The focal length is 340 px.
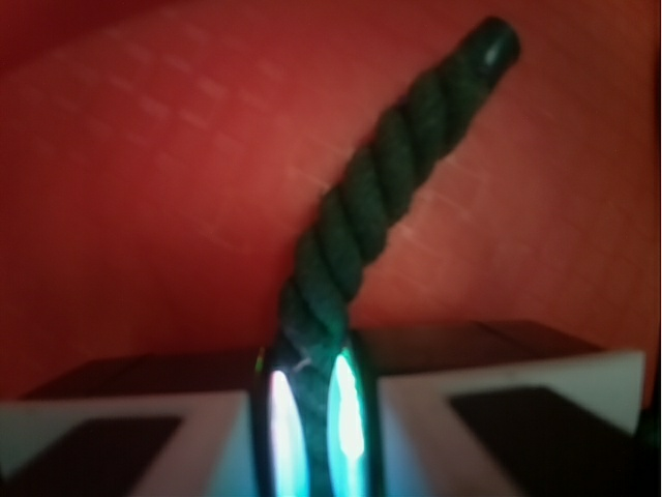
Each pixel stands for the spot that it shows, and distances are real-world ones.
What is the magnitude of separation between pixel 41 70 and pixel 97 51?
1.3cm

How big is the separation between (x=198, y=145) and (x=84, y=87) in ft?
0.085

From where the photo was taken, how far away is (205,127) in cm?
6.5

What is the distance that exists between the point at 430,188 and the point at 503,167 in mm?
16

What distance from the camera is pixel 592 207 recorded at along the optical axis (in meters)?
0.068

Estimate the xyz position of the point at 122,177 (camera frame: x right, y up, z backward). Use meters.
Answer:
(-0.037, 0.015, -0.064)

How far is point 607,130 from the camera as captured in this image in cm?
6.7

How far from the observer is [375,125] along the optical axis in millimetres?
66

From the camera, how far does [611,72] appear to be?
6.7 centimetres

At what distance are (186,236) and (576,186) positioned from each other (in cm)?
8.1

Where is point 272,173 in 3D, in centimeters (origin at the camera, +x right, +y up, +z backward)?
(-0.8, 1.5, -6.6)

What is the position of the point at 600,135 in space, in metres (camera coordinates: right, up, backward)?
(0.061, 0.025, -0.067)

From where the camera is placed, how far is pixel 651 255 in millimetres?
69

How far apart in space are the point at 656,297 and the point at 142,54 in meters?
0.123

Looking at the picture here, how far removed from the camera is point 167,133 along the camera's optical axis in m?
0.064

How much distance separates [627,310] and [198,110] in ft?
0.331

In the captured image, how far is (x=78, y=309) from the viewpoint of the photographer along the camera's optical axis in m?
0.066

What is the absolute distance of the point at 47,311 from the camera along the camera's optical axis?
0.215 feet
